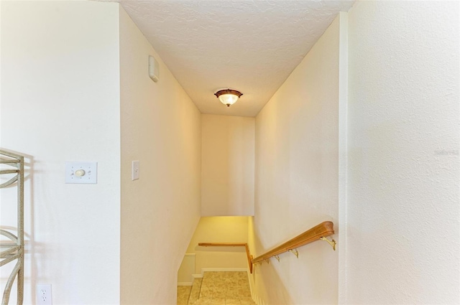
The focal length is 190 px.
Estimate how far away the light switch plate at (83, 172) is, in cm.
91.0
